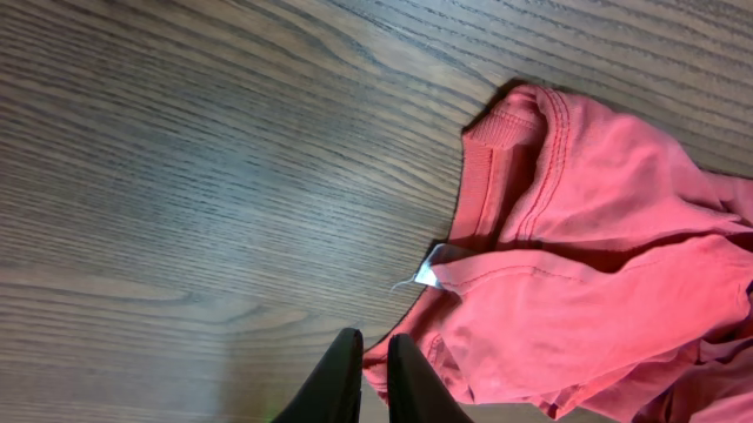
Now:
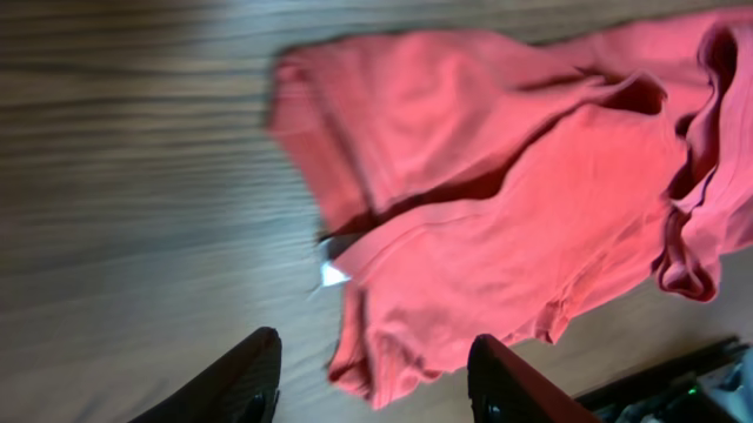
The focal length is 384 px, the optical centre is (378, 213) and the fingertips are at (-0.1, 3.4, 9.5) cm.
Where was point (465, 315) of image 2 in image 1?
[512, 359]
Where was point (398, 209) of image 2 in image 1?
[518, 245]
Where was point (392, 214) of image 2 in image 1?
[513, 247]
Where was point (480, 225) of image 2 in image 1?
[576, 290]
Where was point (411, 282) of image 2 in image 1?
[489, 310]
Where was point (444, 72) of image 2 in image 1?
[634, 156]
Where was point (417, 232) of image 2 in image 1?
[523, 270]
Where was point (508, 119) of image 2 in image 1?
[659, 217]
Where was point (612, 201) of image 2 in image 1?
[674, 321]
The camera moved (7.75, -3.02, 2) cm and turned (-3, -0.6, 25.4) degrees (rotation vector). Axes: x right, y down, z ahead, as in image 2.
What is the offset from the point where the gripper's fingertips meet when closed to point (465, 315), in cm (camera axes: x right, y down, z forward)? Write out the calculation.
Match in image 1: (512, 359)
Lens distortion: small
With the camera's turn undone = (512, 359) rotated by (3, 0.6, -25.4) degrees = (559, 266)
Parallax in x = 559 - 465 = 94 px
Pixels from centre = 559 - 378 = 181 px
Depth = (focal length * move right - pixels from centre * move ahead) / parallax = (384 * 7.75 - 181 * 2) / 94 = (2976 - 362) / 94 = 2614 / 94 = 27.8 cm
Right of the camera = (x - centre x) * depth / focal length = (465 - 378) * 27.8 / 384 = 6.3 cm
Down from the camera = (y - centre y) * depth / focal length = (315 - 213) * 27.8 / 384 = 7.4 cm
Offset = (right, down, depth) - fingertips = (6.3, 7.4, 27.8) - (-0.1, 3.4, 9.5) = (6.4, 4.0, 18.3) cm
Is that point where the fingertips would close? no
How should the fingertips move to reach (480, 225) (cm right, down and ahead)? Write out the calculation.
Match in image 1: (576, 290)
Lens distortion: small
With the camera's turn undone = (576, 290) rotated by (3, 0.6, -25.4) degrees = (590, 177)
Parallax in x = 590 - 480 = 110 px
Pixels from centre = 590 - 378 = 212 px
Depth = (focal length * move right - pixels from centre * move ahead) / parallax = (384 * 7.75 - 212 * 2) / 110 = (2976 - 424) / 110 = 2552 / 110 = 23.2 cm
Right of the camera = (x - centre x) * depth / focal length = (480 - 378) * 23.2 / 384 = 6.2 cm
Down from the camera = (y - centre y) * depth / focal length = (225 - 213) * 23.2 / 384 = 0.7 cm
Offset = (right, down, depth) - fingertips = (6.2, 0.7, 23.2) - (-0.1, 3.4, 9.5) = (6.3, -2.7, 13.7) cm
Is that point where the fingertips would close? no
